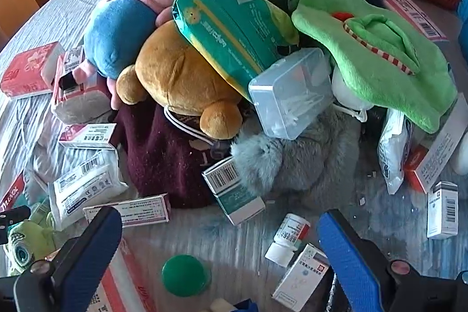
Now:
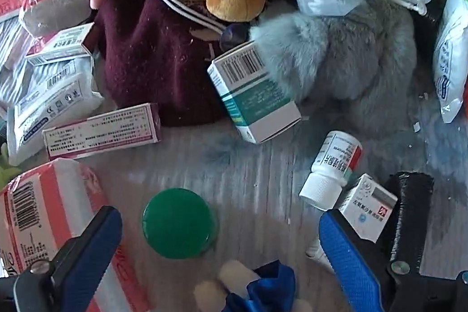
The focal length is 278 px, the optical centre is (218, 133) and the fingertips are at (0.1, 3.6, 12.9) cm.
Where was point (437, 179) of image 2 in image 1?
[377, 241]
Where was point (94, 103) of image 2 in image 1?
[121, 189]
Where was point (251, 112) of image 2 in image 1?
[230, 206]
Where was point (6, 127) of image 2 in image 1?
[49, 199]
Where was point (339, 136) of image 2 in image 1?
[292, 218]
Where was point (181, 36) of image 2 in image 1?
[183, 148]
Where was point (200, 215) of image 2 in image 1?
[198, 271]
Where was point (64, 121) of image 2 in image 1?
[99, 201]
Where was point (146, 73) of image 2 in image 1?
[159, 172]
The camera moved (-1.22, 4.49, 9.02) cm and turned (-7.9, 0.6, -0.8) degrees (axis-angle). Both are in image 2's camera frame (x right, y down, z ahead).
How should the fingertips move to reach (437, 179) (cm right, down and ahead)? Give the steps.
In image 1: (377, 241)
Lens distortion: too large to triangulate
Estimated depth ≈ 17.6 cm
Right of the camera ≈ 18.2 cm
Down from the camera ≈ 3.8 cm
Offset = (right, down, depth) - fingertips = (18.2, 3.8, 17.6) - (0.1, 3.6, 12.9) = (18.1, 0.2, 4.7) cm
Between the fingers? no
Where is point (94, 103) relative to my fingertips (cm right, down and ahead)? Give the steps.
In image 1: (121, 189)
Lens distortion: too large to triangulate
Estimated depth ≈ 20.8 cm
Right of the camera ≈ -10.1 cm
Down from the camera ≈ -2.4 cm
Offset = (right, down, depth) - fingertips = (-10.1, -2.4, 20.8) - (0.1, 3.6, 12.9) = (-10.2, -6.0, 7.9) cm
Between the fingers? no
